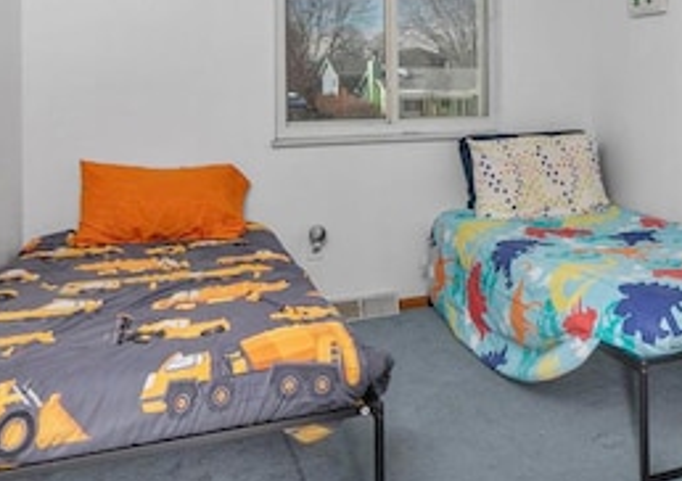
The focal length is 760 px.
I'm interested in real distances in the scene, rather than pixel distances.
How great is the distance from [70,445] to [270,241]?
1.60 m

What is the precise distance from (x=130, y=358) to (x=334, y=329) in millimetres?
486

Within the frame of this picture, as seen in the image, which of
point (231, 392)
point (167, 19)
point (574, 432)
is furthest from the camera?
point (167, 19)

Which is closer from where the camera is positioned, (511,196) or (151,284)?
(151,284)

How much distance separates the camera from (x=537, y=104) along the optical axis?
4105 mm

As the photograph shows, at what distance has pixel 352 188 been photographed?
394 centimetres

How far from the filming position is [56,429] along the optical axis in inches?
73.8

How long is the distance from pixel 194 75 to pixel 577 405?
2.26 metres

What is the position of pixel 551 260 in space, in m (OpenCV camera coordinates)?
(0.81, 0.07, 2.85)

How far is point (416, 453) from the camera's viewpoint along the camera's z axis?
259 cm

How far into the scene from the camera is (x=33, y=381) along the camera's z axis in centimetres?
193

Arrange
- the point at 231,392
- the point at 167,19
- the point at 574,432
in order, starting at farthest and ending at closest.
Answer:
the point at 167,19 → the point at 574,432 → the point at 231,392

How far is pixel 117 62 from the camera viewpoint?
3592 mm

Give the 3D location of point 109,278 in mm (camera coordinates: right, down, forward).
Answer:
(-774, 107, 2890)

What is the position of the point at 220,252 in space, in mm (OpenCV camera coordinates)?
(-446, 24, 3180)

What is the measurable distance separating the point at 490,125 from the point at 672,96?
1.03 metres

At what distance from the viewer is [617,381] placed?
302 centimetres

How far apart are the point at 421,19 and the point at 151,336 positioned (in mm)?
2496

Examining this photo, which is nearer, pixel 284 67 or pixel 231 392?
pixel 231 392

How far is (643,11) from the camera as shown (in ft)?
11.6

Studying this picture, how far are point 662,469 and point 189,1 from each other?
9.20 ft

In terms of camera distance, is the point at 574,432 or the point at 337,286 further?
the point at 337,286

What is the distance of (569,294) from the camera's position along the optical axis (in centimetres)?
256
